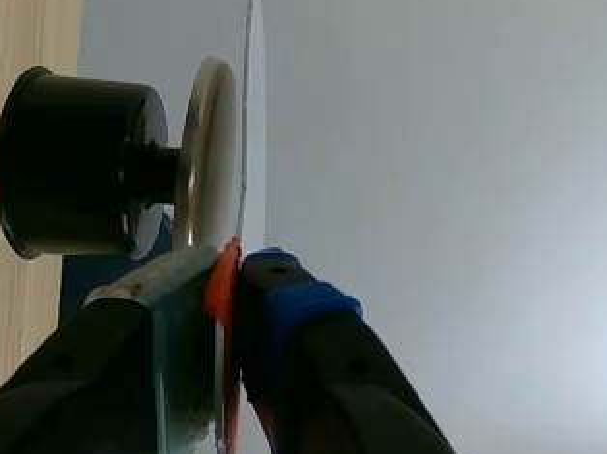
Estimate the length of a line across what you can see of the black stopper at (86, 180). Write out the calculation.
Real span ≈ 3.4 cm
Edge pixels: (86, 80), (86, 254)
Span in pixels = 254 − 80 = 174 px
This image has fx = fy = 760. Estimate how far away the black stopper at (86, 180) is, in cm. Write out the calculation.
Distance = focal length × real span ÷ span in pixels = 760 × 3.4 ÷ 174 = 14.9 cm
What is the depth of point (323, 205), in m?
1.498
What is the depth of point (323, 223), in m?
1.538
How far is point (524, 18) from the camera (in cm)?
112.6
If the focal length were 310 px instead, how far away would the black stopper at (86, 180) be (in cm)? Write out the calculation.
Distance = focal length × real span ÷ span in pixels = 310 × 3.4 ÷ 174 = 6.1 cm
